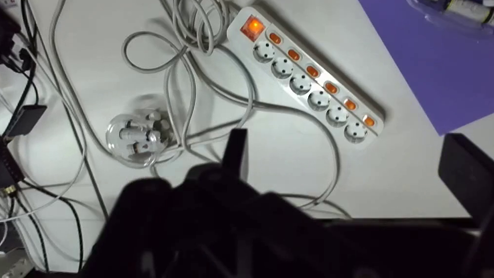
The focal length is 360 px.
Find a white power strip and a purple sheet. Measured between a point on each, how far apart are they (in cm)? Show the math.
White power strip: at (262, 44), depth ≈ 61.2 cm
Purple sheet: at (469, 77), depth ≈ 57.7 cm
Offset in the image plane ≈ 33.9 cm
Depth offset = 61.2 - 57.7 = 3.5 cm
Straight-line distance = √(offset in the image plane² + depth offset²) = √(33.9² + 3.5²) = 34.1 cm
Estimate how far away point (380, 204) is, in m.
0.69
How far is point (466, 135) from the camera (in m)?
0.61
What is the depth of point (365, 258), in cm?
7.3
